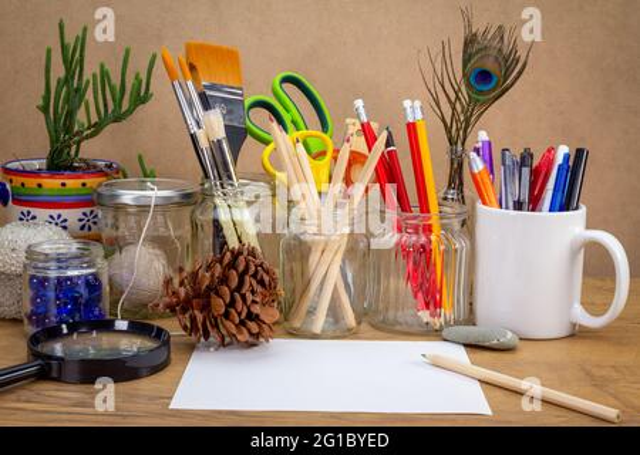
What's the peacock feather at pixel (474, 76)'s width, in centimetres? 7.0 centimetres
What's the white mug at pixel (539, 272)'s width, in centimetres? 11.9 centimetres
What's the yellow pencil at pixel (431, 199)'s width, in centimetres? 0.7 centimetres
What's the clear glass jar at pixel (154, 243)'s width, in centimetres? 7.1 centimetres
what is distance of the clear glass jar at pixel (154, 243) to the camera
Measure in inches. 45.8 inches
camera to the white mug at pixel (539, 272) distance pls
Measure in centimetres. 110.8 centimetres
